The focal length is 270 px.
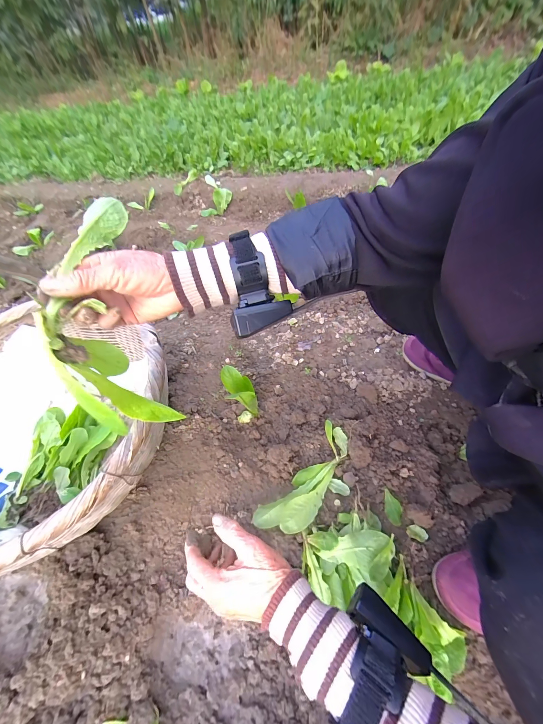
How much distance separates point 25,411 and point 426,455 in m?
0.790

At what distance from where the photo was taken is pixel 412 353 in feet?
1.868

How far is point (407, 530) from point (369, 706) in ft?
0.914

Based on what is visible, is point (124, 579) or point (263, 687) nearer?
point (263, 687)

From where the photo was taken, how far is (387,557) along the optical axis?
14.73 inches

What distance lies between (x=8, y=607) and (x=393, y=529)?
25.46 inches

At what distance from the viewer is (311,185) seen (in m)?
1.187

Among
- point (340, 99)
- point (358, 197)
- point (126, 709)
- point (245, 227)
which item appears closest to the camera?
point (358, 197)

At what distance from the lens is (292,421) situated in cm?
54.6

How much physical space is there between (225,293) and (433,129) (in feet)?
5.456

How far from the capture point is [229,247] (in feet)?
0.895

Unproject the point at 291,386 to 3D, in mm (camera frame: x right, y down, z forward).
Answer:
(45, 55, 607)

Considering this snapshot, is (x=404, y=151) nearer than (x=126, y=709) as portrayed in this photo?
No

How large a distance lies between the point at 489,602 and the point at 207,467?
0.446 meters

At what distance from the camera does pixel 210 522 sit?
46.5 cm

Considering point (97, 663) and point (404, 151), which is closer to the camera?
point (97, 663)

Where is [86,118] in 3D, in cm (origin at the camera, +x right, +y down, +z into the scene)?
(-123.1, -162.3, 178.2)

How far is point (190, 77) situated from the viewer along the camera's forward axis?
6.445 ft

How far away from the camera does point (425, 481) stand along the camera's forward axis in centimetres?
46.5

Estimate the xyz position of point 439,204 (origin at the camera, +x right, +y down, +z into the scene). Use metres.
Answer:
(0.128, -0.119, 0.203)

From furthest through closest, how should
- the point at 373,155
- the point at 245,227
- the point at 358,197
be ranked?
the point at 373,155 > the point at 245,227 > the point at 358,197

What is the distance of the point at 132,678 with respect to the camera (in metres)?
0.349

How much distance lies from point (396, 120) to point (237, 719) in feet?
6.561
